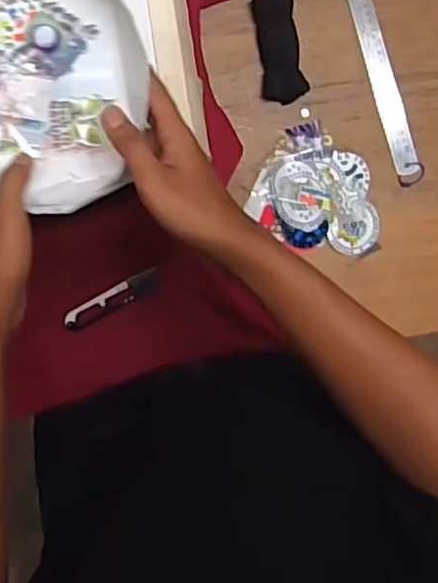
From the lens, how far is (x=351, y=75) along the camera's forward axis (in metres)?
0.714

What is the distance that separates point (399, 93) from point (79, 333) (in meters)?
0.467

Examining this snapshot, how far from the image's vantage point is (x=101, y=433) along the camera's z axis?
0.591 metres

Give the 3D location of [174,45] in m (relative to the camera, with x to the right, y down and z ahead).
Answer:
(-0.040, -0.224, 0.535)

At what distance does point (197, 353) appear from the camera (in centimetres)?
76.2

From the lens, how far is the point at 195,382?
1.894ft

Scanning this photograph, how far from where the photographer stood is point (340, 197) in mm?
726

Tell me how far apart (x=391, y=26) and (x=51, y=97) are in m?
0.443

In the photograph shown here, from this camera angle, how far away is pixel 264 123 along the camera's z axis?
28.25 inches

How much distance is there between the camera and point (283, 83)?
69.9 cm

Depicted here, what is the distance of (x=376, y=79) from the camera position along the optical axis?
28.30 inches

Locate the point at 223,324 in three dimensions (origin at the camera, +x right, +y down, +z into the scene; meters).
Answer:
(0.005, 0.031, 0.751)

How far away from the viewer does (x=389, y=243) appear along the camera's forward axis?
29.63 inches

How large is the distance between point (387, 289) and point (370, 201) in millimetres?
104

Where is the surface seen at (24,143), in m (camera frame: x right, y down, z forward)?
(-0.159, -0.120, 0.488)
